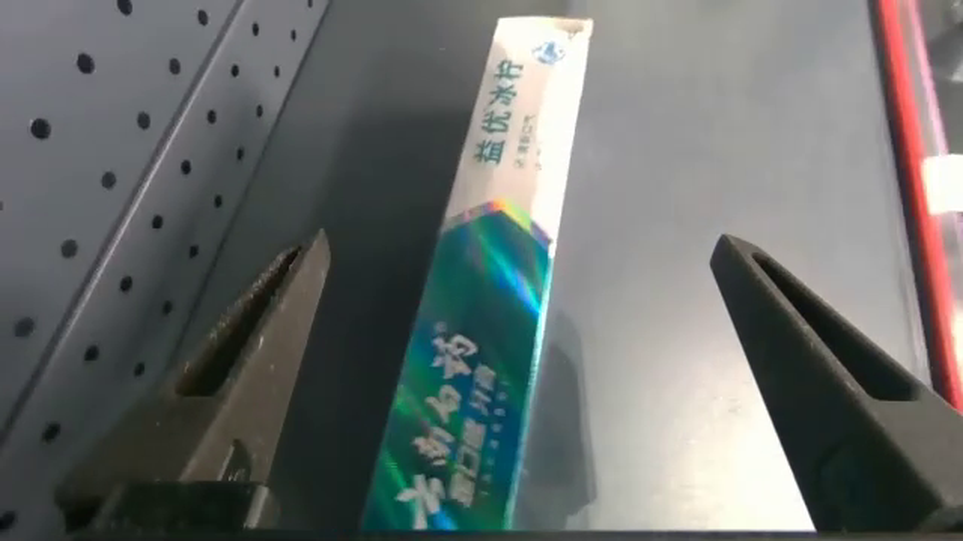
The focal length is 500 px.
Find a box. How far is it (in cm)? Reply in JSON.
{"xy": [449, 453], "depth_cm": 13.2}
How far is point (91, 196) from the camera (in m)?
0.150
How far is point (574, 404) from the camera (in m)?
0.179
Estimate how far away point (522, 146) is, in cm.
16.2
